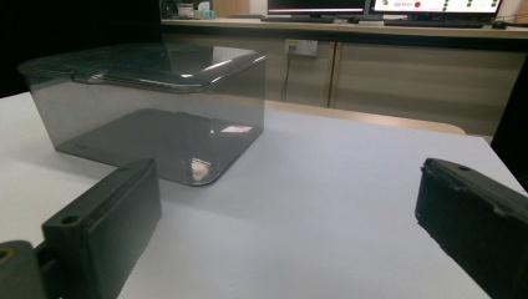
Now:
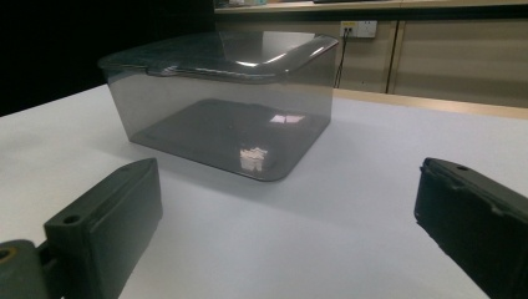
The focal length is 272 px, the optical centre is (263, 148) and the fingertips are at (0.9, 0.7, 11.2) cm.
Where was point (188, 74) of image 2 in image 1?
[118, 82]
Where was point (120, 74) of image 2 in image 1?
[46, 80]
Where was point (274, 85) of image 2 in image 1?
[199, 95]
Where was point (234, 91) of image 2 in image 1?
[162, 100]
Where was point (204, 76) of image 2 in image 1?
[132, 85]
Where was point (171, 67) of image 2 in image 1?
[98, 75]
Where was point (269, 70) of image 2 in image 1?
[196, 80]
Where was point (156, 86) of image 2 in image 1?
[84, 94]
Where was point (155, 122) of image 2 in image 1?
[83, 130]
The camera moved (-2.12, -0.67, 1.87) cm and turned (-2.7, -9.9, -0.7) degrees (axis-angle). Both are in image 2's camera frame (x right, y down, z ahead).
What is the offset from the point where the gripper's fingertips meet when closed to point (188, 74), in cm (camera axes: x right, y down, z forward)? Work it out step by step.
In image 1: (118, 82)
Lens distortion: small, but the parallax is too slight for a reliable depth
Estimated depth: about 23.1 cm
Right of the camera = (x - centre x) * depth / focal length = (188 - 263) * 23.1 / 272 = -6.4 cm
Down from the camera = (y - centre y) * depth / focal length = (74 - 148) * 23.1 / 272 = -6.3 cm
From the fingertips = (right, down, depth) - fingertips = (-6.4, -6.3, 23.1) - (0.9, 0.7, 11.2) = (-7.3, -7.0, 11.9) cm
Would closing now pinch that exact spot? no
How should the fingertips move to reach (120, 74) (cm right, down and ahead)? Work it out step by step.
In image 1: (46, 80)
Lens distortion: small
Corrected for the turn = (46, 80) rotated by (2.7, 9.9, 0.7) degrees = (113, 72)
Disparity in x = 113 - 120 = -7 px, too small to triangulate
Estimated depth: about 28.5 cm
Right of the camera: about -15.2 cm
Down from the camera: about -7.9 cm
From the fingertips = (right, down, depth) - fingertips = (-15.2, -7.9, 28.5) - (0.9, 0.7, 11.2) = (-16.1, -8.6, 17.3) cm
Would closing now pinch that exact spot? no
